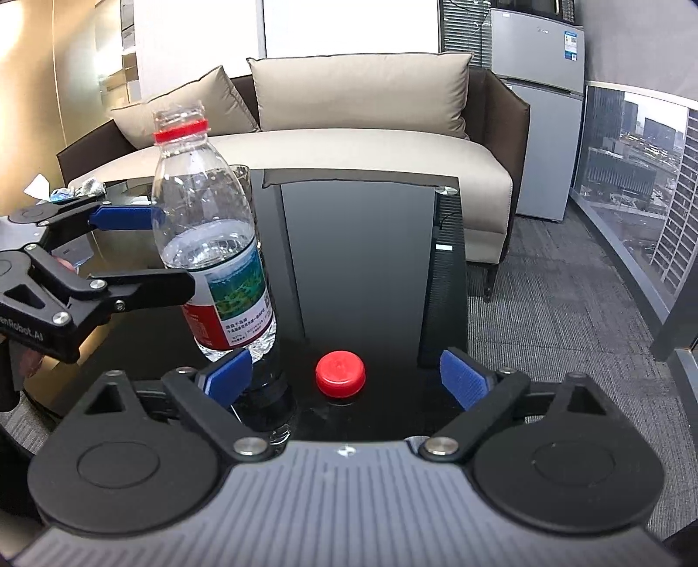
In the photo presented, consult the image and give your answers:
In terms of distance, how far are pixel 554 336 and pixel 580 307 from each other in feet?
0.719

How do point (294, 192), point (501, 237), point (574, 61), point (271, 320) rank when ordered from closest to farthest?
point (271, 320) → point (294, 192) → point (501, 237) → point (574, 61)

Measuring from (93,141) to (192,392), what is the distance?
6.942ft

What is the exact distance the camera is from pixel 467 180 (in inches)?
30.50

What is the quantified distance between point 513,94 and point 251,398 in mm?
981

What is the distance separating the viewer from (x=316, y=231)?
1.357 ft

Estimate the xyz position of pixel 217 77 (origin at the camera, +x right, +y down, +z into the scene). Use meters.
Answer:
(-0.582, -0.889, 1.176)

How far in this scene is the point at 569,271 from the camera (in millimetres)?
1107

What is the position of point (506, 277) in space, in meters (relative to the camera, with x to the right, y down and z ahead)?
(0.593, 0.010, 1.109)

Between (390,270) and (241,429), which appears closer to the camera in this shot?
(241,429)

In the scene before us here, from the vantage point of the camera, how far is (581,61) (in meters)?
0.957

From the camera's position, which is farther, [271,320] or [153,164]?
[153,164]

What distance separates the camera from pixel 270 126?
4.632 ft

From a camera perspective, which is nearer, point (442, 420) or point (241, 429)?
point (241, 429)

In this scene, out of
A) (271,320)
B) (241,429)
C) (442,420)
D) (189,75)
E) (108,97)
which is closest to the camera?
(241,429)

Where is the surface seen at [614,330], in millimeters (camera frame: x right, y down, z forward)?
(917, 191, 819)

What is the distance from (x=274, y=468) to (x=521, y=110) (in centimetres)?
88.5

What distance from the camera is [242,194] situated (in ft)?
0.604

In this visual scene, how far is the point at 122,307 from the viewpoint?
128 millimetres

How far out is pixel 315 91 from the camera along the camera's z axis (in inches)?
48.67

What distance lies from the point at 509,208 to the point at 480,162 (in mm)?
184

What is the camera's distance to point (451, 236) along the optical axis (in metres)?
0.384

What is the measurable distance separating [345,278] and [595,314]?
41.54 inches
